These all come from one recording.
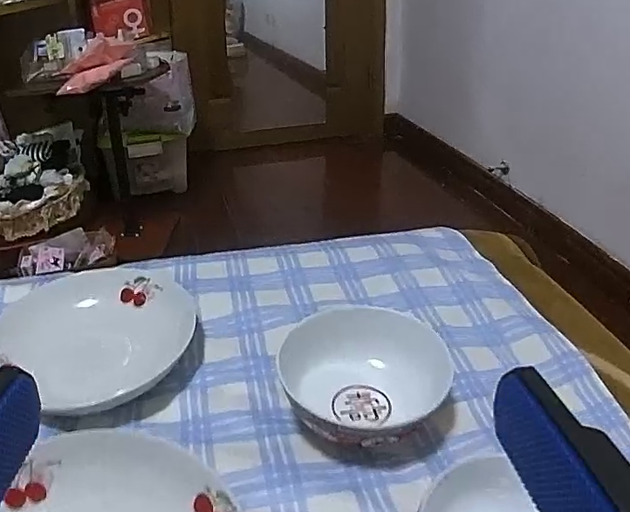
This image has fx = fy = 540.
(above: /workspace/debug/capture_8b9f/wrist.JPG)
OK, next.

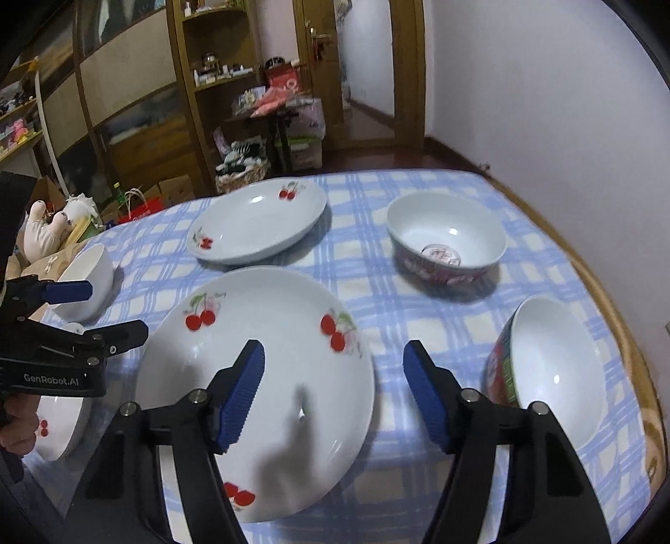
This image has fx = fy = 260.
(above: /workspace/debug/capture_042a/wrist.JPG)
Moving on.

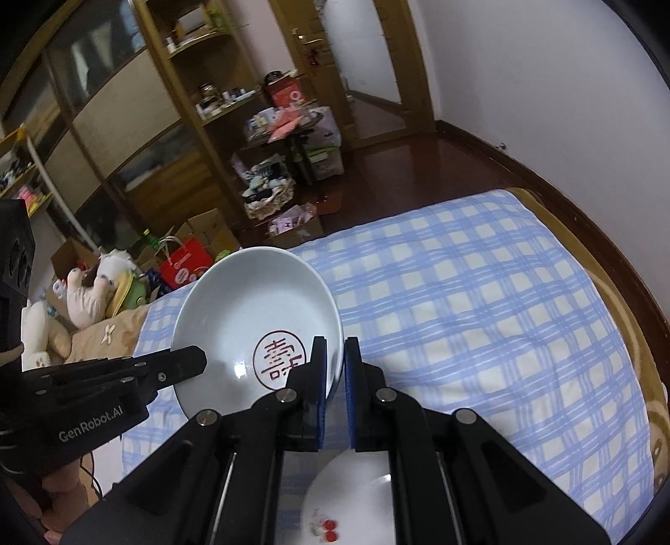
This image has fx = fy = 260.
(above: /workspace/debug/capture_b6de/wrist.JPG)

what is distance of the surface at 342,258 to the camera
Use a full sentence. The distance from the camera to the surface at 342,258 is 42 cm.
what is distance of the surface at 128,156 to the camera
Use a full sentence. The surface at 128,156 lies at roughly 94 cm from the camera.
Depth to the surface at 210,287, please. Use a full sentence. From the look of it, the surface at 210,287 is 16 cm from the camera.
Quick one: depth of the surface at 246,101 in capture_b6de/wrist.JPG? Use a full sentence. Relative to the camera, the surface at 246,101 in capture_b6de/wrist.JPG sits at a depth of 104 cm.
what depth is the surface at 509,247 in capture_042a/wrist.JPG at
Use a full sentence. From the lens, the surface at 509,247 in capture_042a/wrist.JPG is about 25 cm away.
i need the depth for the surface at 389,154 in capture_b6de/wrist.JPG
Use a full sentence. Looking through the camera, the surface at 389,154 in capture_b6de/wrist.JPG is about 164 cm away.
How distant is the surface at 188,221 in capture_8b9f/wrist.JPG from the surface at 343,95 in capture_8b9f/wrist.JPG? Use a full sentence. Between the surface at 343,95 in capture_8b9f/wrist.JPG and the surface at 188,221 in capture_8b9f/wrist.JPG, the distance is 93 cm.
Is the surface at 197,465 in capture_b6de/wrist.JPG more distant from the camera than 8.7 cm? No
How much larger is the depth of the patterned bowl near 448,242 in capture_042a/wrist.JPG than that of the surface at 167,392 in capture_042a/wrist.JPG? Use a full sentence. The depth gap between the surface at 167,392 in capture_042a/wrist.JPG and the farther patterned bowl near 448,242 in capture_042a/wrist.JPG is 9 cm.
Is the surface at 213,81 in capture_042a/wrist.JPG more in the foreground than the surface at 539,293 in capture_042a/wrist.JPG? No
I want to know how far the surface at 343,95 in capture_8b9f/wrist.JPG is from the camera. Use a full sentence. The camera is separated from the surface at 343,95 in capture_8b9f/wrist.JPG by 213 cm.
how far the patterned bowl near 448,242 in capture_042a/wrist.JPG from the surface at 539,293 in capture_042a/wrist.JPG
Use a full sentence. The patterned bowl near 448,242 in capture_042a/wrist.JPG and the surface at 539,293 in capture_042a/wrist.JPG are 11 cm apart.
